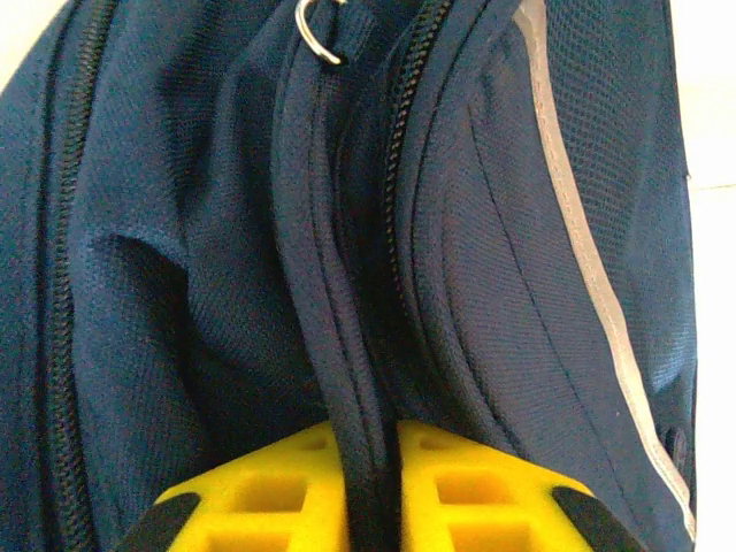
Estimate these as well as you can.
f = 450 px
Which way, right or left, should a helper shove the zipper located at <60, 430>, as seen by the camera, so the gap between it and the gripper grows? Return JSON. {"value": "left"}
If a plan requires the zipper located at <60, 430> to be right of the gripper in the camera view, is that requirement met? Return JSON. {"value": "no"}
